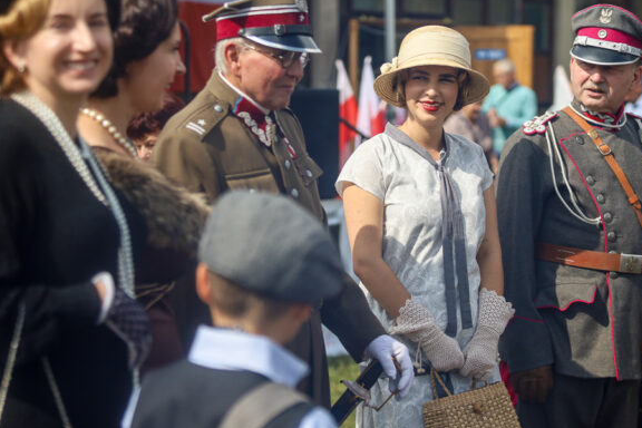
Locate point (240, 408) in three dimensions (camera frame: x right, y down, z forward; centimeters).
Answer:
(-14, 34, 177)

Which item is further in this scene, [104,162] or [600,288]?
[600,288]

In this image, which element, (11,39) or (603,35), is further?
(603,35)

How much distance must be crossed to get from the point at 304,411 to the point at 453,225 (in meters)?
1.95

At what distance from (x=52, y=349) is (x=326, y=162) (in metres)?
5.06

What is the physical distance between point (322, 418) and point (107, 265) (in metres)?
0.74

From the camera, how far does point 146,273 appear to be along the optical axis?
2529mm

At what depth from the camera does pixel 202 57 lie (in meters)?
9.27

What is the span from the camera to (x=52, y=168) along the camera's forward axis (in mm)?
2187

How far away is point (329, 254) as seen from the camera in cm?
192

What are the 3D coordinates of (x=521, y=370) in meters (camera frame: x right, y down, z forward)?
(0.76, 0.59, 3.82)

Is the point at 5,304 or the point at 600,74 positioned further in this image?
the point at 600,74

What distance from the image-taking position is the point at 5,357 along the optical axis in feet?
6.83

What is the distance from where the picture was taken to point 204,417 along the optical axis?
1794 millimetres

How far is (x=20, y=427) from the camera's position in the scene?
2125 millimetres

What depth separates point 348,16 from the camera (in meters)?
14.6

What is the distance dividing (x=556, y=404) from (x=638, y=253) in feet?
2.15

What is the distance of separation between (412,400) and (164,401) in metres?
1.82

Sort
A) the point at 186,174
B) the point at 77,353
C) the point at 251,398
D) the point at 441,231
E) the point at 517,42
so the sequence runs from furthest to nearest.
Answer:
the point at 517,42 → the point at 441,231 → the point at 186,174 → the point at 77,353 → the point at 251,398

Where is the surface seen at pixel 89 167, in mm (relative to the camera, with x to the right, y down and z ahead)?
(-521, -104, 2307)

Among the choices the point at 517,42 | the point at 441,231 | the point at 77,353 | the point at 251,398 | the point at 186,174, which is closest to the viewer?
the point at 251,398

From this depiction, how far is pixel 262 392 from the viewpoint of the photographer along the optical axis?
5.88 feet

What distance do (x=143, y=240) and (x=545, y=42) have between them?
15936mm
